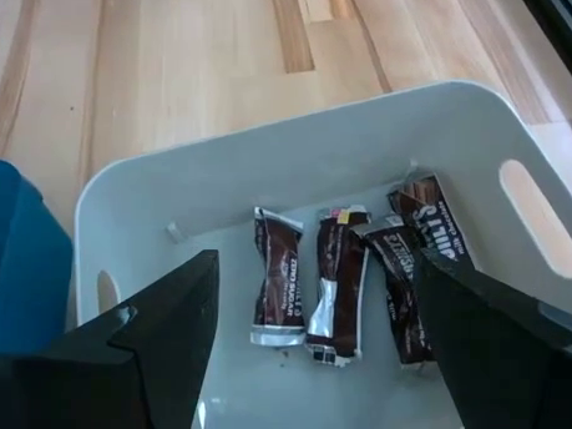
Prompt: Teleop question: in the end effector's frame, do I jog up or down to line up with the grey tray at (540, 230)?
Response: down

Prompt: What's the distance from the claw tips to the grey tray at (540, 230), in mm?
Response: 132

